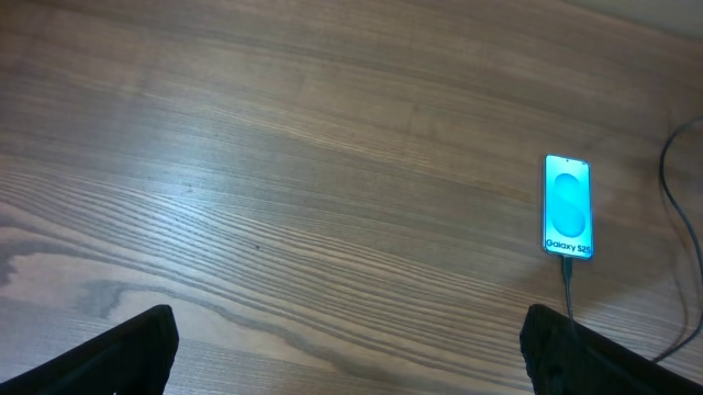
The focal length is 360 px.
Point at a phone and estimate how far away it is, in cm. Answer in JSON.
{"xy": [567, 239], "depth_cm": 48.6}
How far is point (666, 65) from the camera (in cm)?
59.7
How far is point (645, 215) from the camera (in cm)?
51.2
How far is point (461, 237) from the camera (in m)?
0.47
